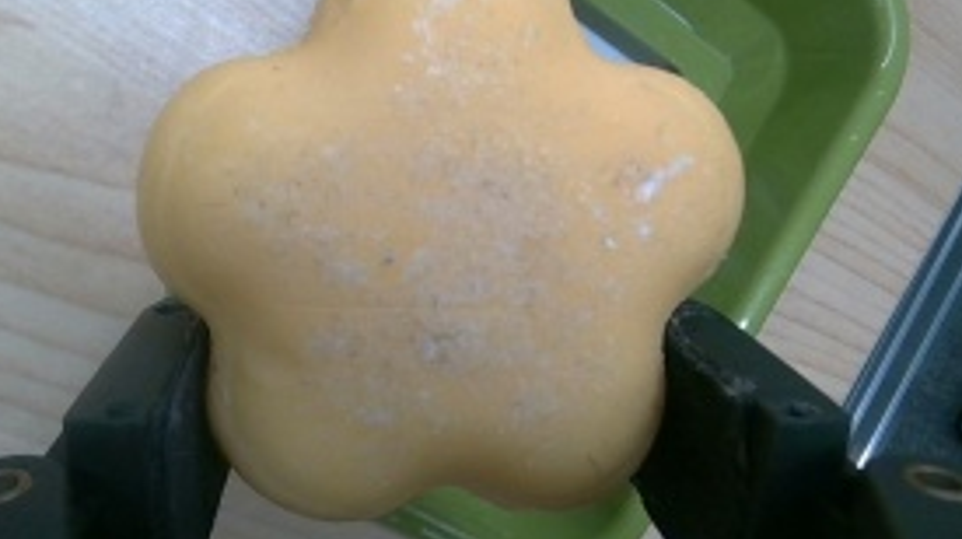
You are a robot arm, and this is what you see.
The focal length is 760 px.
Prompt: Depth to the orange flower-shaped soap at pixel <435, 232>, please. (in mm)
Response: I'd say 71 millimeters.

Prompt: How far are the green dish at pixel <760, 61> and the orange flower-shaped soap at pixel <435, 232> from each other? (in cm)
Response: Around 12.5 centimeters, point to point.

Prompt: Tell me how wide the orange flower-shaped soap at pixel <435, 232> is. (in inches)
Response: 2.3 inches wide.

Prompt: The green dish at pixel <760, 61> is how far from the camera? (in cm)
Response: Estimated at 15.9 centimeters.

